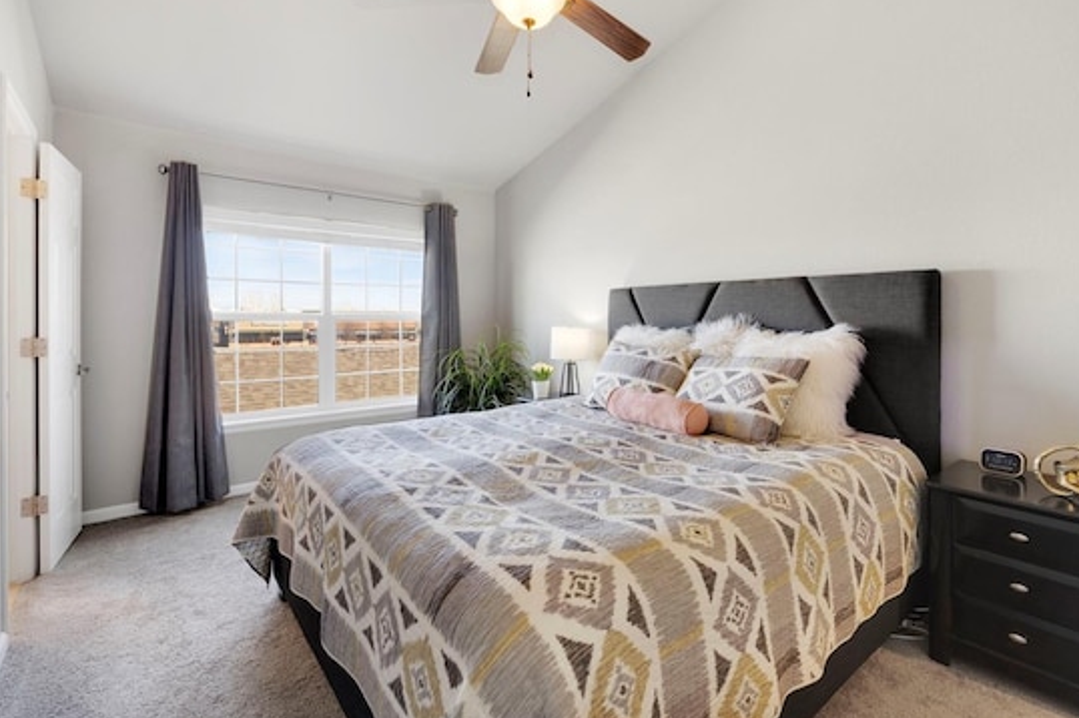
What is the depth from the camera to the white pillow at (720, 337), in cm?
278.1
